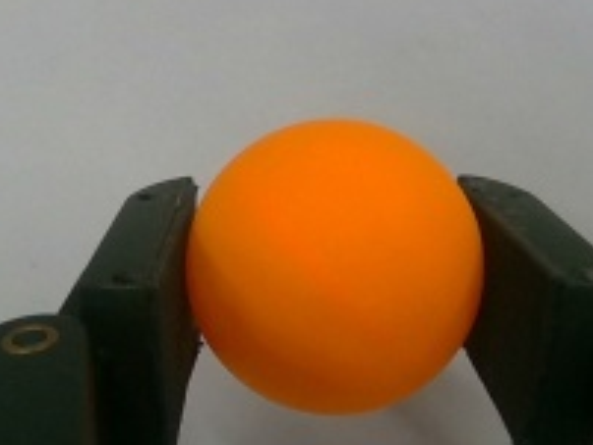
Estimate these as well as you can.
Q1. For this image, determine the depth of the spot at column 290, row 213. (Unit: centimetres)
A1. 7.6 cm

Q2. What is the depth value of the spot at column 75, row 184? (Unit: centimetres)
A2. 15.4 cm

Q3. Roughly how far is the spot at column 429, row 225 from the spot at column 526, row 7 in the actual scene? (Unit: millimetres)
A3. 110 mm

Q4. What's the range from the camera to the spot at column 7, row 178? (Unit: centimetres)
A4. 15.7 cm

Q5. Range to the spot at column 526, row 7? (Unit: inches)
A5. 6.5 in

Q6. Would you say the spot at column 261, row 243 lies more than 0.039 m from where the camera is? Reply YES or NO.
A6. YES

